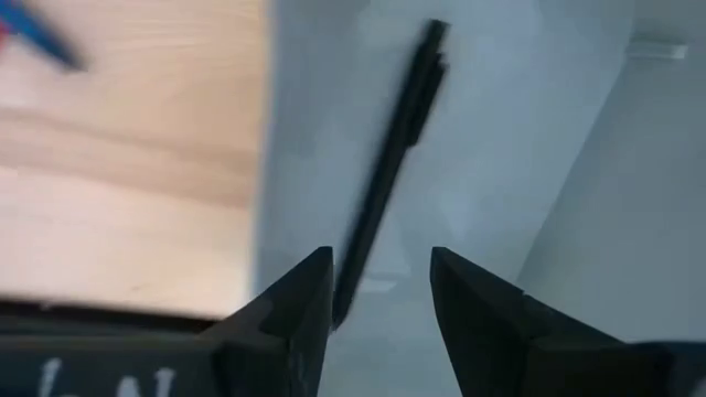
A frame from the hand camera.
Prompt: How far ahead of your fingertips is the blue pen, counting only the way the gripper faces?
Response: 3.1 cm.

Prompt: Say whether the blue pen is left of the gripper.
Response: Yes.

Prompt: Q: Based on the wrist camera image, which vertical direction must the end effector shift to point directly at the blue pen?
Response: Up.

